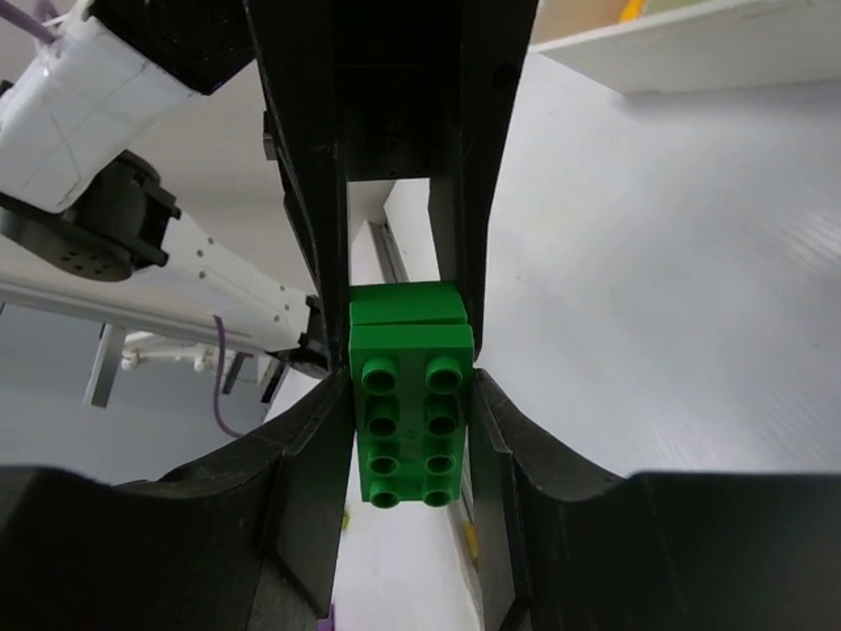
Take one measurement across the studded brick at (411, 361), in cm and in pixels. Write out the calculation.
Real size ≈ 6.7 cm
Opposite edges: (410, 283), (415, 500)
Apparent size = √((415 - 410)² + (500 - 283)²) = 217 px
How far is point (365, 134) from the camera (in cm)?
17.9
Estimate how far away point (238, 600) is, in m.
0.063
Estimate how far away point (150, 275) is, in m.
0.439
